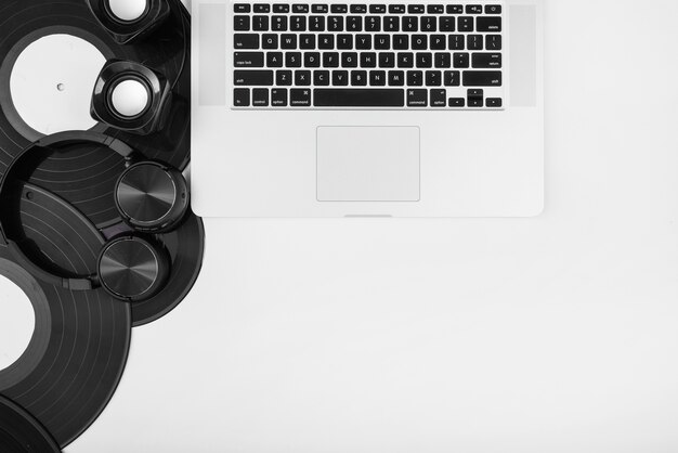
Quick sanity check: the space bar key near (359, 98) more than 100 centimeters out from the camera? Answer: no
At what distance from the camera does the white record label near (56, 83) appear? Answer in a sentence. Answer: In this image, the depth of the white record label near (56, 83) is roughly 68.8 centimeters.
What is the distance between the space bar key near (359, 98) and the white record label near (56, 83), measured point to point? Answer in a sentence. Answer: The space bar key near (359, 98) and the white record label near (56, 83) sit about 30.8 centimeters from each other.
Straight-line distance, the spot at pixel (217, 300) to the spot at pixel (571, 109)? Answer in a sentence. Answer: Measured in 3D, the distance from the spot at pixel (217, 300) to the spot at pixel (571, 109) is 41.3 centimeters.
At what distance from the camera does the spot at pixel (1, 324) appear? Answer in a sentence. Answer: The distance from the camera to the spot at pixel (1, 324) is 69.3 centimeters.
